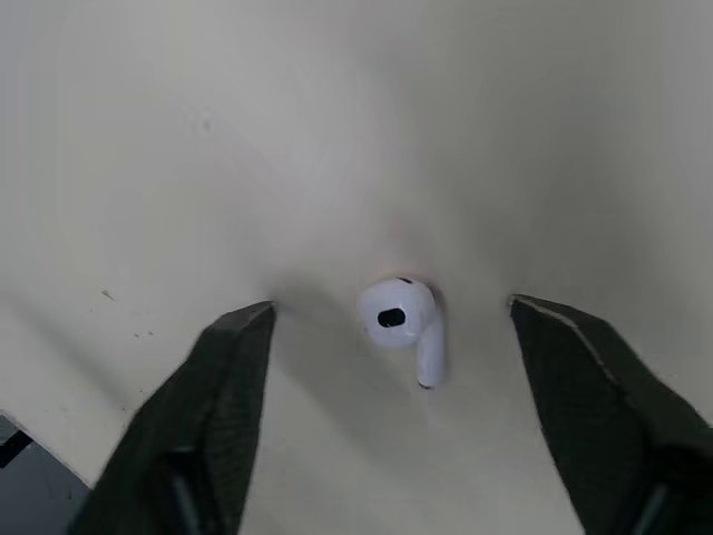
What distance is the table at pixel [224, 133] from the camera at? Reply in plain English.
Answer:
9.1 cm.
I'm wondering how far the table at pixel [224, 133] is from the spot at pixel [326, 346]. Reply in plain English.
Answer:
Just about 5.6 cm.
How far into the scene is the spot at pixel [320, 396], counting from the camera? Reply in plain English.
Answer:
11.5 cm from the camera.
Tell me how far it is between the spot at pixel [516, 339] and the spot at pixel [319, 390]. Reply in plain English.
Answer:
Close to 5.2 cm.
Out of the spot at pixel [222, 118] and the spot at pixel [319, 390], which is closer in? Reply in plain English.
Answer:
It looks like the spot at pixel [222, 118] is nearer.
